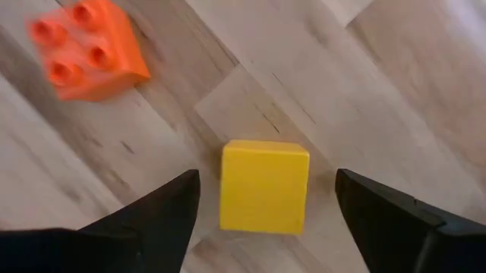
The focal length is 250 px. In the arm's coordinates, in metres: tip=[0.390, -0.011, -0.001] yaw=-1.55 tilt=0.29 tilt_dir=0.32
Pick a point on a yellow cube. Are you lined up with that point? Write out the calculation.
Yellow cube: pixel (265, 186)
Where the gripper would land: (271, 178)
Offset right in the picture ≈ -0.003 m
Offset up in the picture ≈ 0.003 m
Picture right, in the arm's axes = (cos(yaw), sin(yaw)) = (cos(-1.55), sin(-1.55)) = (0.021, -1.000)
Picture up, in the arm's axes = (-sin(yaw), cos(yaw)) = (1.000, 0.021)
Move = offset right * picture right + offset up * picture up = -0.003 * (0.021, -1.000) + 0.003 * (1.000, 0.021) = (0.003, 0.003) m
Goal = tip + move = (0.390, -0.011) + (0.003, 0.003) = (0.393, -0.008) m
Length of the move = sqrt(0.003^2 + 0.003^2) = 0.004 m
Lined up (within 0.02 m)? 0.004 < 0.02, so yes
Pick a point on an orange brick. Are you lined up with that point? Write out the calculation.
Orange brick: pixel (87, 48)
Where the gripper would land: (271, 178)
Offset right in the picture ≈ -0.070 m
Offset up in the picture ≈ 0.052 m
Picture right, in the arm's axes = (cos(yaw), sin(yaw)) = (cos(-1.55), sin(-1.55)) = (0.021, -1.000)
Picture up, in the arm's axes = (-sin(yaw), cos(yaw)) = (1.000, 0.021)
Move = offset right * picture right + offset up * picture up = -0.070 * (0.021, -1.000) + 0.052 * (1.000, 0.021) = (0.051, 0.071) m
Goal = tip + move = (0.390, -0.011) + (0.051, 0.071) = (0.441, 0.060) m
Length of the move = sqrt(0.051^2 + 0.071^2) = 0.087 m
Lined up (within 0.02 m)? 0.087 >= 0.02, so no
